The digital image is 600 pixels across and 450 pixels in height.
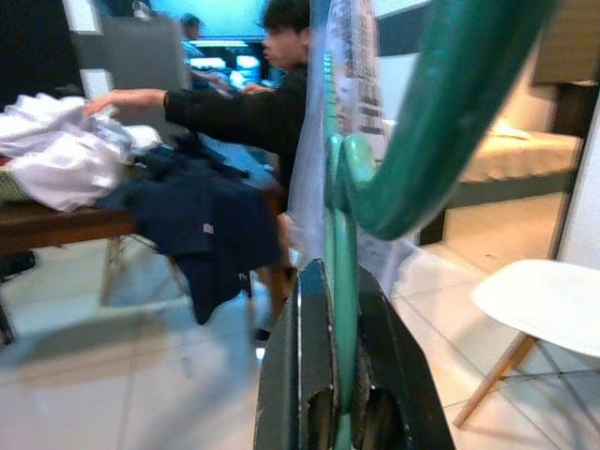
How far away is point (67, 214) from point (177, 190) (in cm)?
23.6

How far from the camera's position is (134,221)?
870mm

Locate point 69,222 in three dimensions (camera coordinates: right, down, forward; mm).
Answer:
(-493, 12, 821)

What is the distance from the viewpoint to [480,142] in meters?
0.054

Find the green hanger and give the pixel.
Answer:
(343, 215)

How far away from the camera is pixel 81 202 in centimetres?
86.8

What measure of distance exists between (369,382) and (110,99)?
0.960 meters

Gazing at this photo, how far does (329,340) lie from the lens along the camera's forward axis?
0.069m

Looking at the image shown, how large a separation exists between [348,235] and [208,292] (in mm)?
868

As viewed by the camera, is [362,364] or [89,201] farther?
[89,201]

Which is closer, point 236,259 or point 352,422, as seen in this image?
point 352,422

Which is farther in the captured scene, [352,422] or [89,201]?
[89,201]

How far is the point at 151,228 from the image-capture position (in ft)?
2.840

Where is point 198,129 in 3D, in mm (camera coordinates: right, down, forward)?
(-231, -203, 885)

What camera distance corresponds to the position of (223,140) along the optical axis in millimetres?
913

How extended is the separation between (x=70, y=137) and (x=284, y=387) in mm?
1037

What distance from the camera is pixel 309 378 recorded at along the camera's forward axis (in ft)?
0.210

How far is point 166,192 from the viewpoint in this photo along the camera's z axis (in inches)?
34.77
